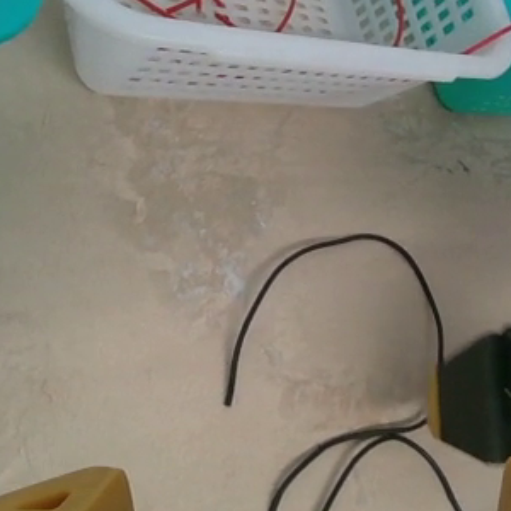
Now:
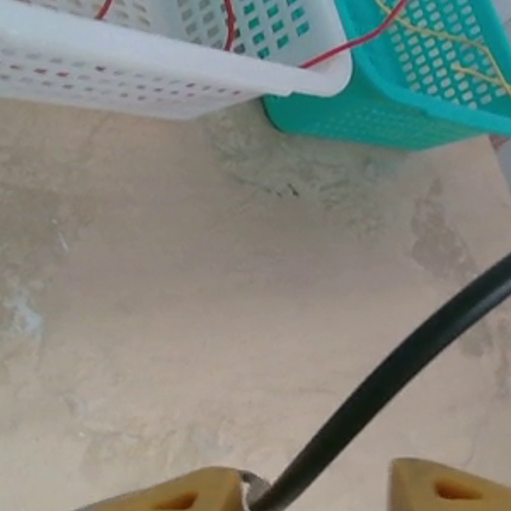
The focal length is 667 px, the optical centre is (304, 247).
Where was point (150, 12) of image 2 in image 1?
[328, 12]
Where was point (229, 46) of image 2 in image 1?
[399, 37]
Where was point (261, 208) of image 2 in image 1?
[432, 185]
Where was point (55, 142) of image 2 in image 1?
[251, 135]
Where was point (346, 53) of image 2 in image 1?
[510, 35]
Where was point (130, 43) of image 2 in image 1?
[312, 50]
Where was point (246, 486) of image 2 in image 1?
[419, 434]
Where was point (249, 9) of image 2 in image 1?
[417, 0]
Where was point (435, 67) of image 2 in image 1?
out of view
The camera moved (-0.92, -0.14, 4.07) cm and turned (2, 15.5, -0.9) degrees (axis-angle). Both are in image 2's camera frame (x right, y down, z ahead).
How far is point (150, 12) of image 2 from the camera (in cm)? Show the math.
In image 1: (328, 12)
Lens distortion: small
Corrected for the turn = (328, 12) rotated by (-2, -15.5, 0.9) degrees = (149, 31)
Disparity in y = 31 − 12 = 19 px
Pixels from centre = 31 − 247 = -216 px
Depth = (focal length × move down − pixels from centre × move ahead) / disparity = (667 × (-0.14) − (-216) × 4.07) / 19 = (-93.38 − (-879.12)) / 19 = 785.74 / 19 = 41.4 cm
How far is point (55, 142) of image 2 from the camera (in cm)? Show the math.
In image 1: (251, 135)
Lens distortion: small
Corrected for the turn = (251, 135) rotated by (-2, -15.5, 0.9) degrees = (63, 151)
Disparity in y = 151 − 142 = 9 px, too small to triangulate
Depth by eye ≈ 34.0 cm
